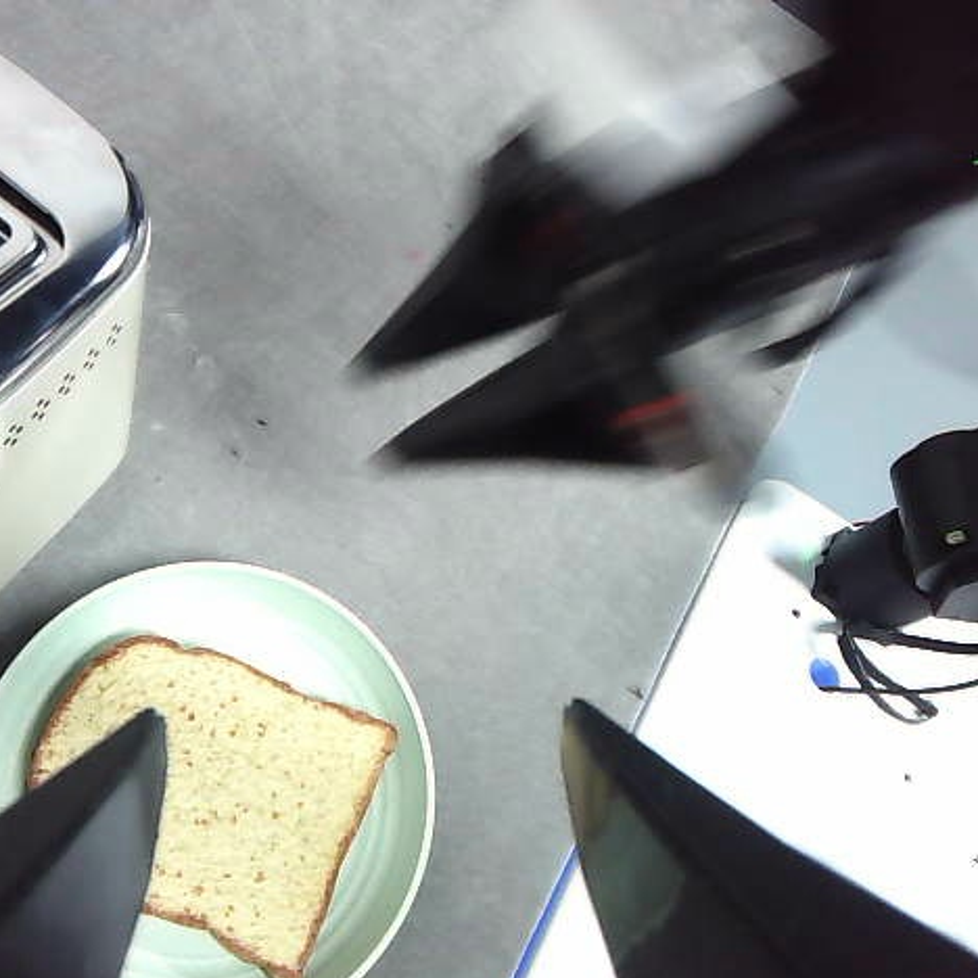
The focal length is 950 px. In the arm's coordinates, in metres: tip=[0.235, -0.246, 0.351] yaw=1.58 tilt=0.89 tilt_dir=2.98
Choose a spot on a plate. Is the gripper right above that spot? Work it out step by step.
Plate: at (255, 615)
Going straight down, the gripper lands at: (212, 940)
Error right in the image: about 0.010 m
Error up in the image: about 0.147 m
Image right, in the arm's axes = (cos(yaw), sin(yaw)) = (cos(1.58), sin(1.58)) = (-0.009, 1.000)
Image up, in the arm's axes = (-sin(yaw), cos(yaw)) = (-1.000, -0.009)
Move = error right * image right + error up * image up = 0.010 * (-0.009, 1.000) + 0.147 * (-1.000, -0.009) = (-0.147, 0.009) m
Goal = tip + move = (0.235, -0.246) + (-0.147, 0.009) = (0.088, -0.237) m
Distance to move = sqrt((-0.147)^2 + 0.009^2) = 0.147 m
Lined up (within 0.02 m)? 0.147 >= 0.02, so no
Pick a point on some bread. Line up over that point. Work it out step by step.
Bread: at (274, 767)
Going straight down, the gripper lands at: (212, 940)
Error right in the image: about 0.023 m
Error up in the image: about 0.070 m
Image right, in the arm's axes = (cos(yaw), sin(yaw)) = (cos(1.58), sin(1.58)) = (-0.009, 1.000)
Image up, in the arm's axes = (-sin(yaw), cos(yaw)) = (-1.000, -0.009)
Move = error right * image right + error up * image up = 0.023 * (-0.009, 1.000) + 0.070 * (-1.000, -0.009) = (-0.070, 0.022) m
Goal = tip + move = (0.235, -0.246) + (-0.070, 0.022) = (0.165, -0.224) m
Distance to move = sqrt((-0.070)^2 + 0.022^2) = 0.073 m
Lined up before the move (within 0.02 m)? 0.073 >= 0.02, so no
